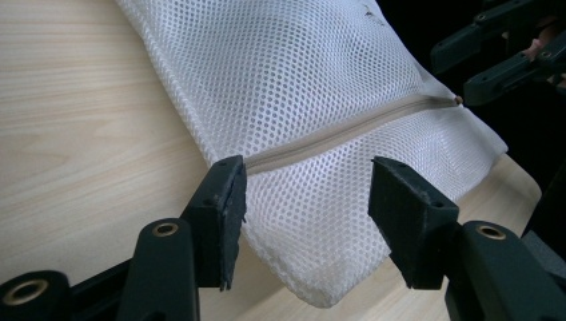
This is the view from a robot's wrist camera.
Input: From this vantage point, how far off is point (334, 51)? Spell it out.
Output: Twenty-one centimetres.
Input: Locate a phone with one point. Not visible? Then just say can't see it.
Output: can't see it
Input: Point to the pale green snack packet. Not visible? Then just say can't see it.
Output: can't see it
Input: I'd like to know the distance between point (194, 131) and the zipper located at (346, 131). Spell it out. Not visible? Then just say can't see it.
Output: Ten centimetres.
